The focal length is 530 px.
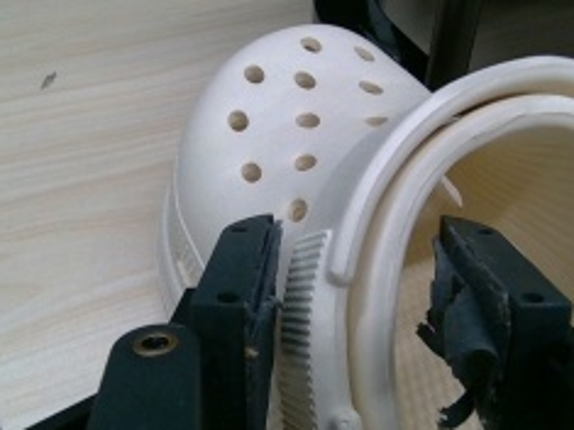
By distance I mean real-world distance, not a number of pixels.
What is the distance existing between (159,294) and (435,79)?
139 mm

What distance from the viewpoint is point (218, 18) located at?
0.340 meters

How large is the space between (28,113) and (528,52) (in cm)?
27.5

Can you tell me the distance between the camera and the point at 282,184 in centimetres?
14.7

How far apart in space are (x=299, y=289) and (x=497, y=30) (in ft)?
0.950

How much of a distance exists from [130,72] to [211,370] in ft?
0.850

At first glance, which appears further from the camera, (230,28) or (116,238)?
(230,28)

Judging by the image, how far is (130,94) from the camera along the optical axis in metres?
0.287

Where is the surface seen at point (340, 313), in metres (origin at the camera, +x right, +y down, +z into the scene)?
(0.009, 0.016, 0.084)

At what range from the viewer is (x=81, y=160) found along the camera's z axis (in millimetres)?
251

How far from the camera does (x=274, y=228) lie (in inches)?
4.37

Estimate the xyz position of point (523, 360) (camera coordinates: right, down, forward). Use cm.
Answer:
(3.3, 2.1, 7.2)

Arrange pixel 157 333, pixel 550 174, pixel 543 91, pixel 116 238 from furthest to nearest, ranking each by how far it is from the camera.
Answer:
pixel 116 238 → pixel 550 174 → pixel 543 91 → pixel 157 333

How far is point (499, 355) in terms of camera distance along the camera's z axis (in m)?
0.074

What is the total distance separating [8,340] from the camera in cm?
18.6

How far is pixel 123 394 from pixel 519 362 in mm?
53

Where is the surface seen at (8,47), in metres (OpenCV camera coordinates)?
(-0.164, -0.099, 0.324)

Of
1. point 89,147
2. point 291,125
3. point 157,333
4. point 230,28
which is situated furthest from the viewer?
point 230,28

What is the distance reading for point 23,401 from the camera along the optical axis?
0.560 ft

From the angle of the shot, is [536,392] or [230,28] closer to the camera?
[536,392]

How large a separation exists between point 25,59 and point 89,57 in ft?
0.117

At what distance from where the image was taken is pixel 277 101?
0.168 metres

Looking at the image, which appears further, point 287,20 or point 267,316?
point 287,20
